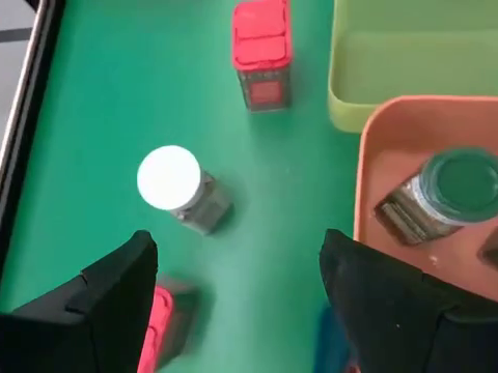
Prompt: How far laterally do the gripper fingers have to travel to be aligned with the green-lidded jar at (455, 195)? I need it in cm. Format: JSON Positive means left.
Response: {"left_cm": -12.9}

Prompt: Robot, how far forward along the gripper's axis is the orange tray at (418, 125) from your fingertips? I need it in cm. Format: JSON
Response: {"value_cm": 16.7}

Prompt: Homework: in the wrist camera image, how far above or below the gripper axis is the orange tray? I need it in cm. Format: JSON Count down as positive.
Response: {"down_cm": -1.3}

Prompt: Along the gripper's pointing direction, would the green-lidded jar at (455, 195) lie beyond a 4 centimetres advance? Format: JSON
Response: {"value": true}

